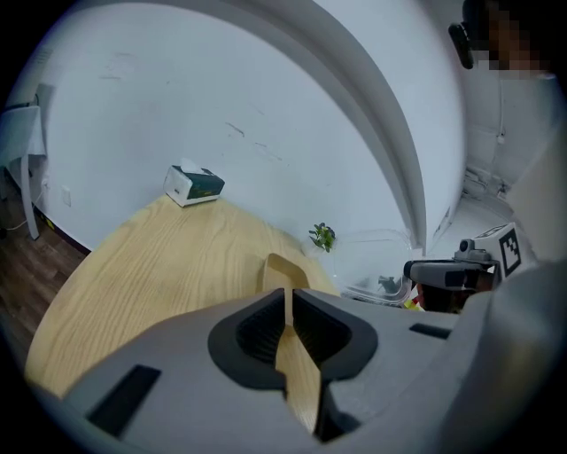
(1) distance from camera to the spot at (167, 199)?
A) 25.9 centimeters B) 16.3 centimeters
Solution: A)
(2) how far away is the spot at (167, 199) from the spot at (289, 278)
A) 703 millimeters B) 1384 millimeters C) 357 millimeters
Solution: C)
